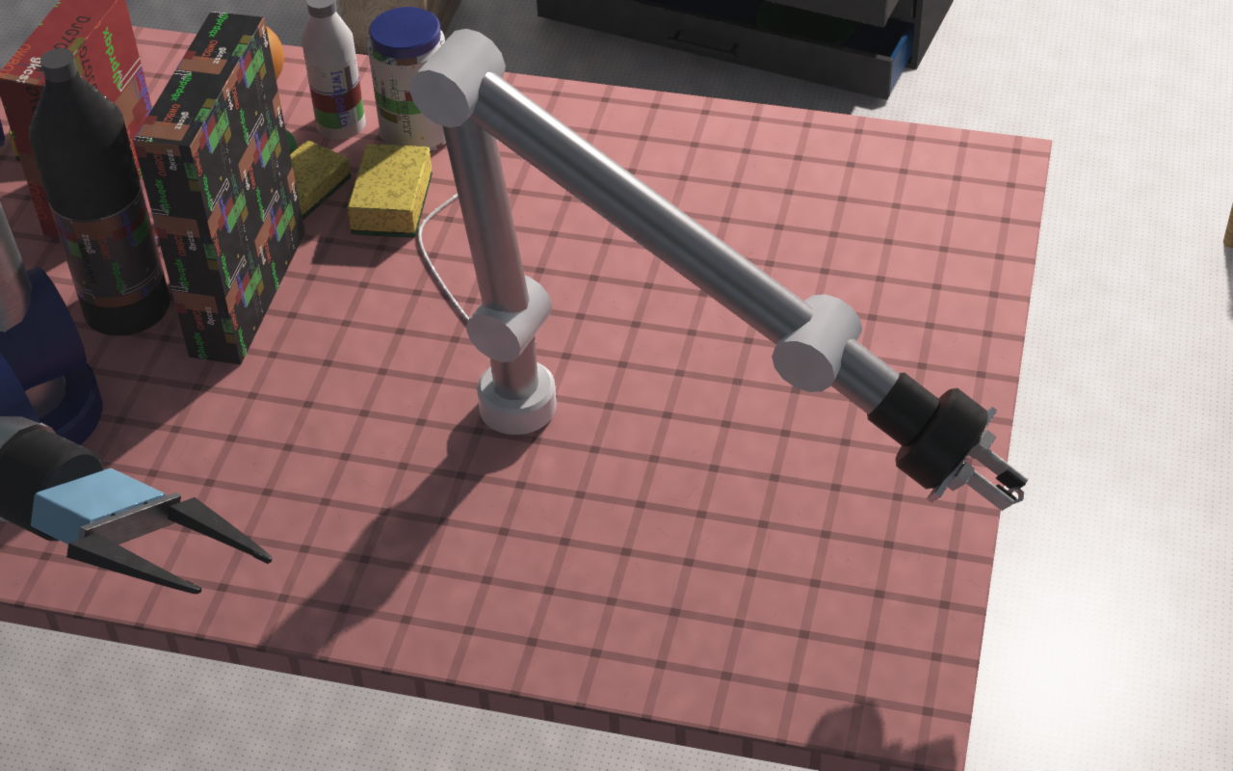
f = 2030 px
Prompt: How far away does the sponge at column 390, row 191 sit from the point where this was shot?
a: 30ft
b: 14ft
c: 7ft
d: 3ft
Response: c

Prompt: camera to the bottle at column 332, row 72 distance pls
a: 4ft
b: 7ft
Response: b

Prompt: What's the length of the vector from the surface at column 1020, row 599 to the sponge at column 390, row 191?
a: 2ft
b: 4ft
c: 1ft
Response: b

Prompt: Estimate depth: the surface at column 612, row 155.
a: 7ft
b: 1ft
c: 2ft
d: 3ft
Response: a

